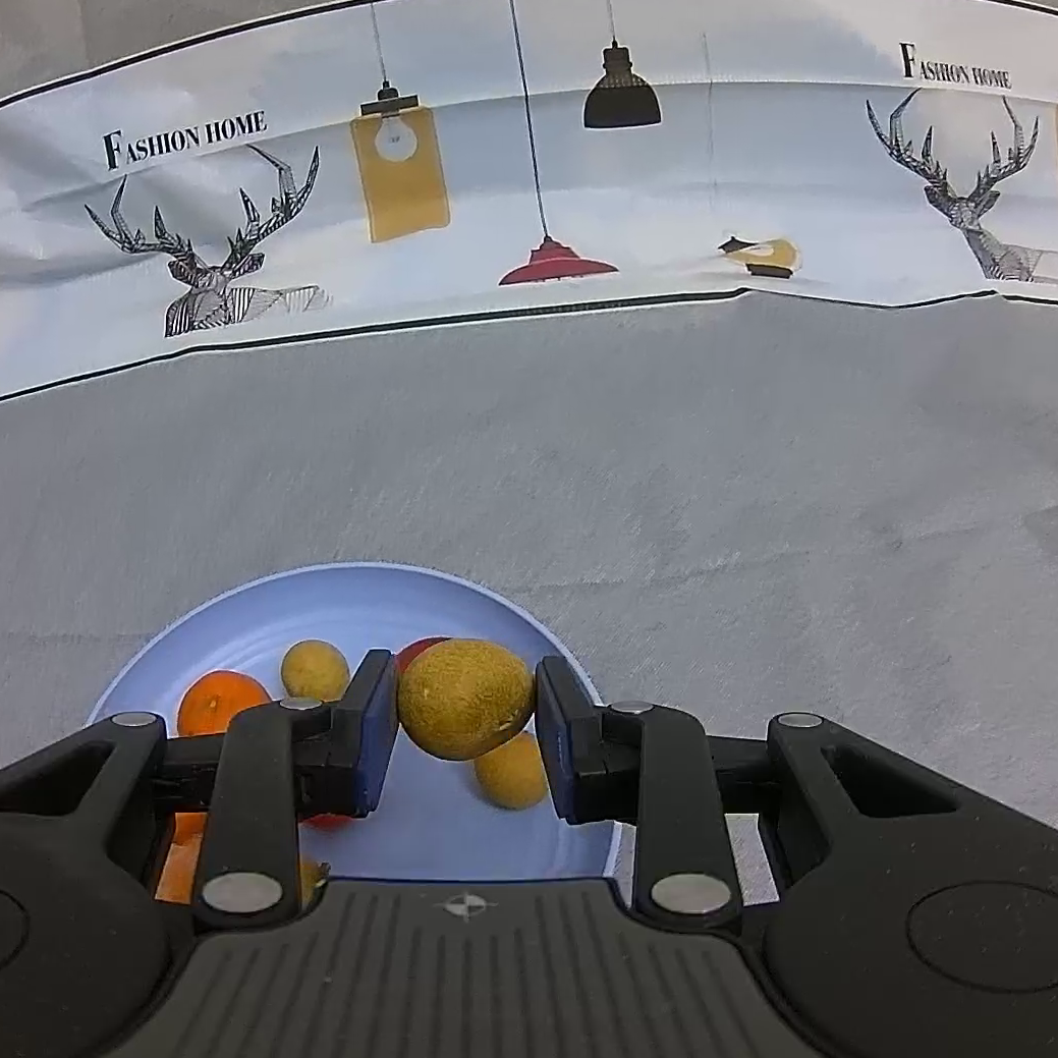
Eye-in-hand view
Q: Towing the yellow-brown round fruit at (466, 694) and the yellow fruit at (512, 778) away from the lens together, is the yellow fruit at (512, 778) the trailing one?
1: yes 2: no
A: 2
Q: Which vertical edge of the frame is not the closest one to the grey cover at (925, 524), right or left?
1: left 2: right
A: 1
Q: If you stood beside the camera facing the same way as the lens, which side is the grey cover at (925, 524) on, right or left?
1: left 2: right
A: 2
